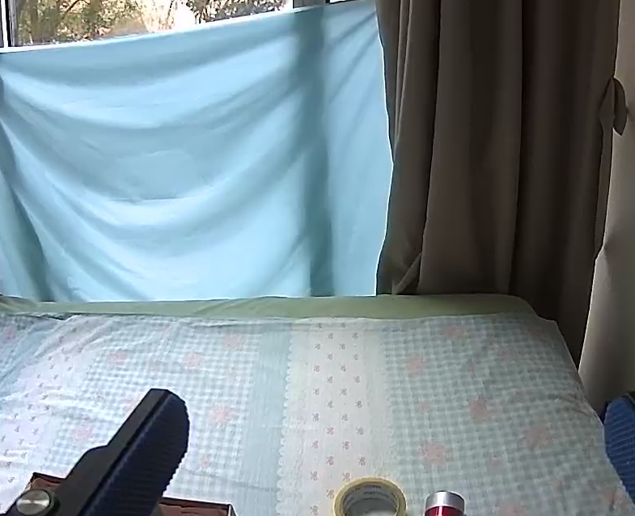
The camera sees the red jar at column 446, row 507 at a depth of 58.1 centimetres.
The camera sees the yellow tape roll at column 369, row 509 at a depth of 64.2 centimetres.
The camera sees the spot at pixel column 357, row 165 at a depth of 121.4 centimetres.
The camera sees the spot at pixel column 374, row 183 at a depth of 123.3 centimetres.
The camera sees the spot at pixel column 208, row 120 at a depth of 117.7 centimetres.
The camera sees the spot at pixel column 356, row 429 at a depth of 77.7 centimetres.
